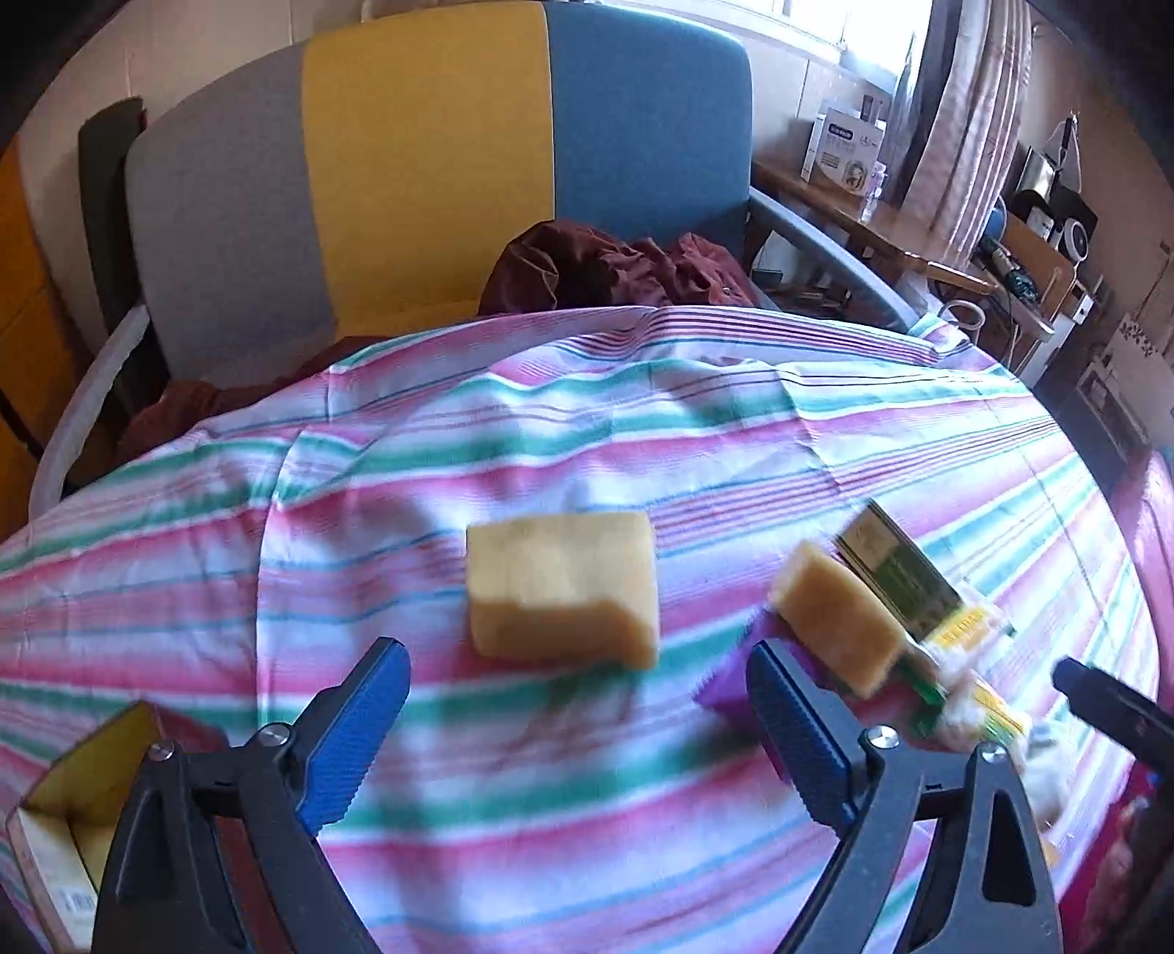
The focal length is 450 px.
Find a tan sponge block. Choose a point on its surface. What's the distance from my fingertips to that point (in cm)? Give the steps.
Where the fingertips would meet: at (576, 630), depth: about 13.1 cm
Tan sponge block: at (564, 587), depth: about 15.1 cm
Ahead = object depth - fingertip depth = 15.1 - 13.1 = 2.0 cm
Right of the fingertips: about -0.4 cm
Down from the fingertips: about -1.0 cm
Distance = sqrt(ahead^2 + right^2 + down^2) = sqrt(2.0^2 + (-0.4)^2 + (-1.0)^2) = 2.3 cm
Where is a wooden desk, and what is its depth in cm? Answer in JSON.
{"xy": [880, 227], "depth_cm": 61.0}
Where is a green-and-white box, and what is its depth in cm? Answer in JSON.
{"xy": [899, 572], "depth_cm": 16.7}
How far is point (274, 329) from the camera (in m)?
0.588
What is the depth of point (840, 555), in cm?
19.0
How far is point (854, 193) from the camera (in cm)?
69.4
